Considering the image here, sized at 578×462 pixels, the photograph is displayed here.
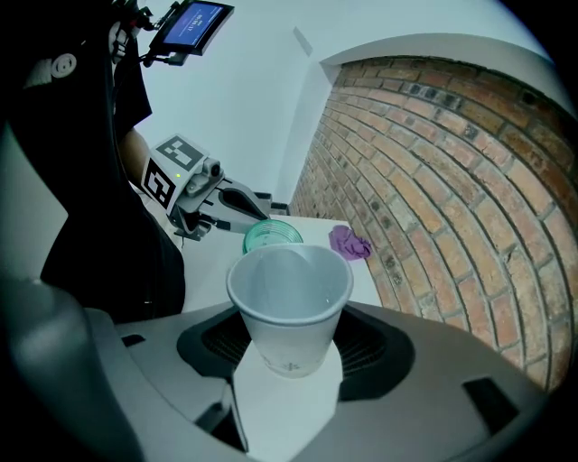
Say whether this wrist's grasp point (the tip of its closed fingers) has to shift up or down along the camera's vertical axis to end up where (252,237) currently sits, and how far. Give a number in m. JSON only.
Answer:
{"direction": "up", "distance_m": 0.050}

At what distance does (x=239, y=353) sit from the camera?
0.070m

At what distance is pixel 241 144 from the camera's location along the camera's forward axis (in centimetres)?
110.5

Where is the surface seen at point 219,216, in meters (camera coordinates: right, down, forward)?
(-0.091, -0.023, 0.160)

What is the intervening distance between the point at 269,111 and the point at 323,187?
0.829m

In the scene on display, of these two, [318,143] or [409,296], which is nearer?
[409,296]

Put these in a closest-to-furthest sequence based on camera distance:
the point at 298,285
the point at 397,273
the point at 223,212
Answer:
the point at 298,285
the point at 223,212
the point at 397,273

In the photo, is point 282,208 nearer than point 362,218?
No

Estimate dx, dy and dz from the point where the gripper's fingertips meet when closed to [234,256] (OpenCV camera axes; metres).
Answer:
(-0.152, 0.009, 0.259)

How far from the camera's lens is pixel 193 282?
0.294m

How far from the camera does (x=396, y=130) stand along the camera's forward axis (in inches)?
12.81

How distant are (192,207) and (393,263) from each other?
0.502 metres

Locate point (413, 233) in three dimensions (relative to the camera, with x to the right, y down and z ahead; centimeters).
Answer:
(34.0, -0.4, 30.5)

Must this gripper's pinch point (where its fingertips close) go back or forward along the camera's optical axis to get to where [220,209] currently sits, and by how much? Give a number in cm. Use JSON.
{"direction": "forward", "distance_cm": 5.8}

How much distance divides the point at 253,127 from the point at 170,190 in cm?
125.9

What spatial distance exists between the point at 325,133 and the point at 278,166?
66.5cm

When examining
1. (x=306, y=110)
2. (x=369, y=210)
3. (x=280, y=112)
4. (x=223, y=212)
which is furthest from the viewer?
(x=280, y=112)

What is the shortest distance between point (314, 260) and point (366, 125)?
2.215 feet

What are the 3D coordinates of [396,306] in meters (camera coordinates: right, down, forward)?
(0.323, 0.219, 0.326)

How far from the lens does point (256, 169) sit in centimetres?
134.3

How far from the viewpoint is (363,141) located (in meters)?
0.479

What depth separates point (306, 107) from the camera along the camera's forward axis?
802mm

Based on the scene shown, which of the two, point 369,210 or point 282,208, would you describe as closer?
point 369,210

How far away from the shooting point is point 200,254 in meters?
0.342

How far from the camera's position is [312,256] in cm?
10.1

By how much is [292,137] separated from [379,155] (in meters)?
0.847

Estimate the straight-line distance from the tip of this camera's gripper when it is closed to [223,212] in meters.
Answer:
0.128
